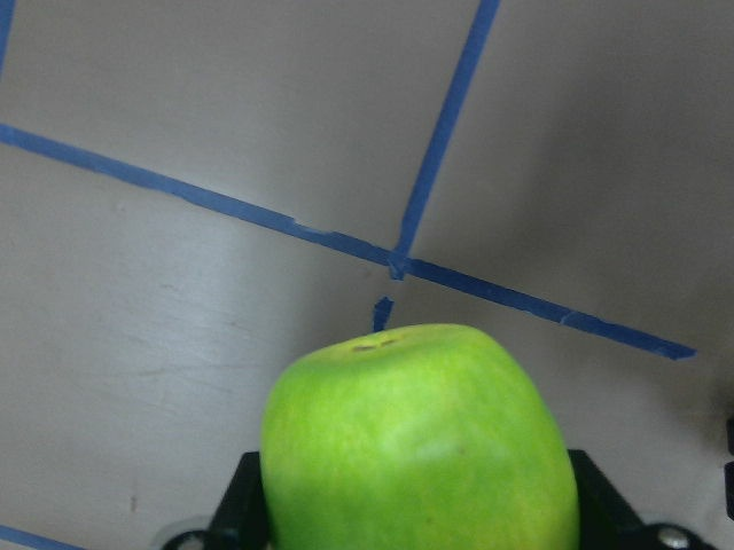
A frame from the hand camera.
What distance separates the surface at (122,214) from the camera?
29.3 centimetres
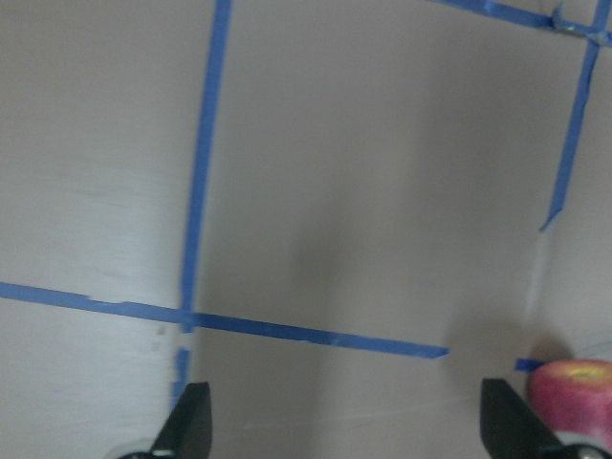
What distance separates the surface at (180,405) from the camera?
12.9 centimetres
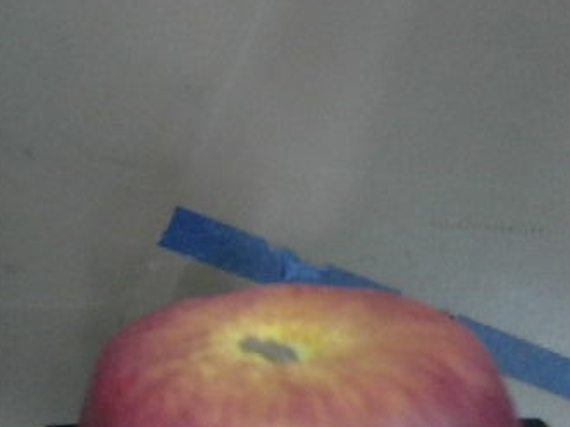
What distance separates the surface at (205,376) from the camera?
15.7 centimetres
